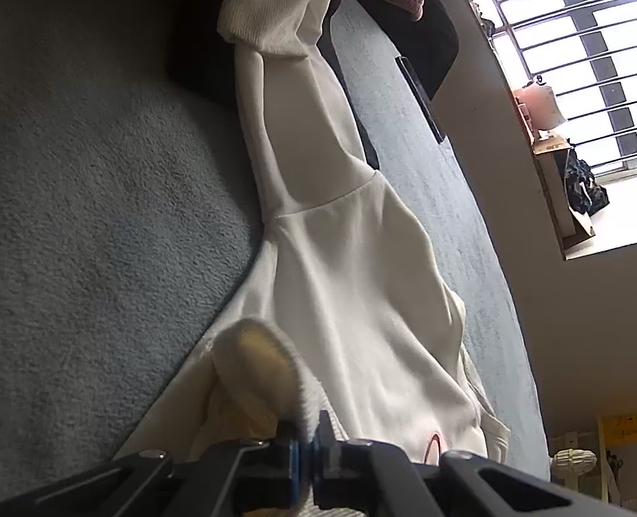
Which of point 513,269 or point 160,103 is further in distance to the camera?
point 513,269

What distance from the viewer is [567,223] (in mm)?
1564

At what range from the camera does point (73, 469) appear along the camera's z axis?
0.422 feet

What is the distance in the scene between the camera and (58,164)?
160 mm

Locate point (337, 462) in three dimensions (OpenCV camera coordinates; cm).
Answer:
(0.5, 4.7, 9.8)

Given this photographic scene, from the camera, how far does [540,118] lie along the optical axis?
1682 millimetres

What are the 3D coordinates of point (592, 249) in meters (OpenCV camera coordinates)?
(1.024, -0.064, 1.505)

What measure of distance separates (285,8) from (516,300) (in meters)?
1.605

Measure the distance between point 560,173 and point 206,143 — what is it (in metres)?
1.618

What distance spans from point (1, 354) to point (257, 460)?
9.5 centimetres

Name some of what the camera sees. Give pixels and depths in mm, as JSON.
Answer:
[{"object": "cream sweatshirt", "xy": [346, 286], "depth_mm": 300}]

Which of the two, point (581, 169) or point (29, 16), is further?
point (581, 169)

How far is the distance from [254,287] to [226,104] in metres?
0.110

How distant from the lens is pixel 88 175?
0.564ft

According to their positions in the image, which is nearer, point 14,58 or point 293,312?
point 14,58

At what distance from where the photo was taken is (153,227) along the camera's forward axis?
195 millimetres

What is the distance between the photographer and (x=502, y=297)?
835 millimetres

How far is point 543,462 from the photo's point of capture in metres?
0.915
